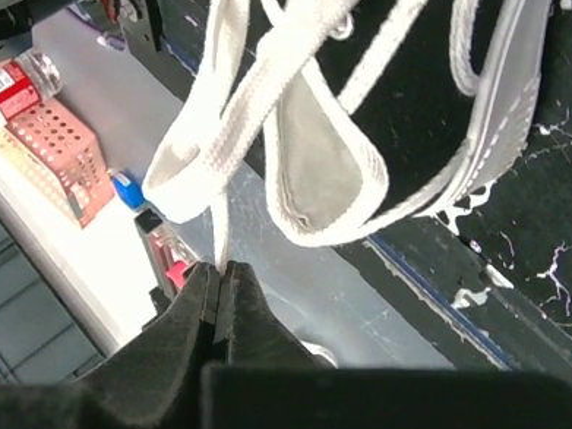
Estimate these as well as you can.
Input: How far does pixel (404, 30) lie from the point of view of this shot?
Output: 150 mm.
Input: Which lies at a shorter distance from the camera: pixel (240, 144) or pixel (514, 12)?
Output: Pixel (240, 144).
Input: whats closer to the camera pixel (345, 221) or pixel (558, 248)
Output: Pixel (345, 221).
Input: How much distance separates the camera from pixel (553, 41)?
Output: 204 mm.
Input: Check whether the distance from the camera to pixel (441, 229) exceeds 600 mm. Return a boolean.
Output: False
